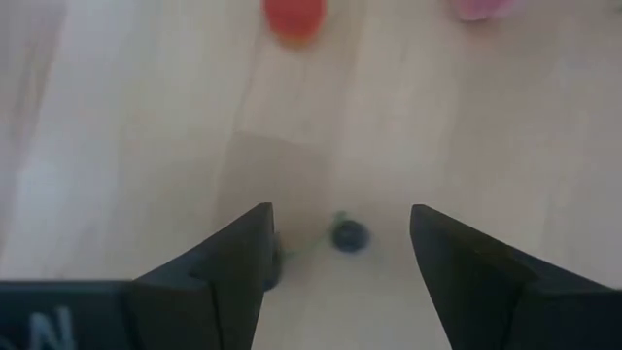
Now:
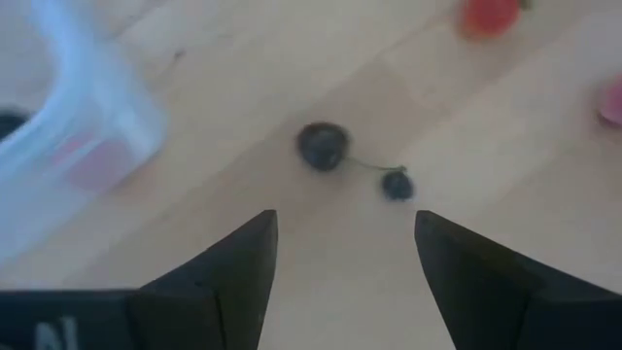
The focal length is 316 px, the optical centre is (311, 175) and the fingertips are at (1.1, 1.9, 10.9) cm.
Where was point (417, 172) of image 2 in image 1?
[357, 209]
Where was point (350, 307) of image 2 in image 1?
out of view
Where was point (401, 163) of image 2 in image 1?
[338, 210]
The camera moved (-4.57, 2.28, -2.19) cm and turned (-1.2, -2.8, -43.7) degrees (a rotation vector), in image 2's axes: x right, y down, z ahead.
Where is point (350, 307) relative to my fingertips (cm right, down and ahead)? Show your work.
In image 1: out of view, so can't triangulate
Depth by eye ≈ 15.4 cm
Right of the camera = (x - centre x) × depth / focal length = (350 - 311) × 15.4 / 316 = 1.9 cm
Down from the camera = (y - centre y) × depth / focal length = (307 - 175) × 15.4 / 316 = 6.4 cm
From the fingertips = (right, down, depth) - fingertips = (1.9, 6.4, 15.4) - (1.1, 1.9, 10.9) = (0.8, 4.5, 4.5) cm
Would the fingertips close on that exact spot? no
